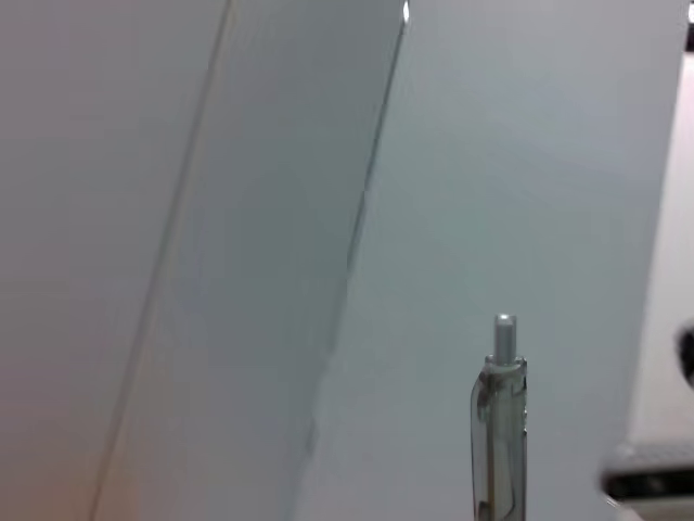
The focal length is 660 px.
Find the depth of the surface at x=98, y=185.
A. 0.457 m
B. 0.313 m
A
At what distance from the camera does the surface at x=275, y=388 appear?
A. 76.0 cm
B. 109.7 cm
A
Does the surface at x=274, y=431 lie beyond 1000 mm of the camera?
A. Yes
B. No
B
